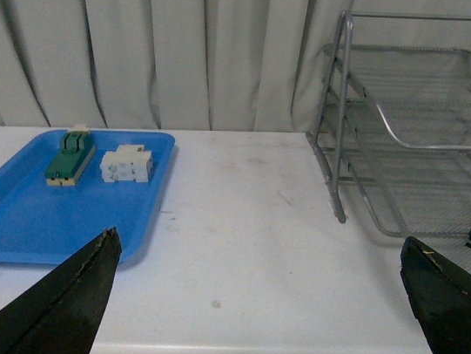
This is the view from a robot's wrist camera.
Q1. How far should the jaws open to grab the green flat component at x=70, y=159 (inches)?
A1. 2.2 in.

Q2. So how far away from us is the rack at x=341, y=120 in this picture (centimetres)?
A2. 52.1 cm.

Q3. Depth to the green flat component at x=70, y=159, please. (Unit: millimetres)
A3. 589 mm.

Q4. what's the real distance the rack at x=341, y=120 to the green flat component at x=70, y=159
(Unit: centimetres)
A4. 44.7 cm.

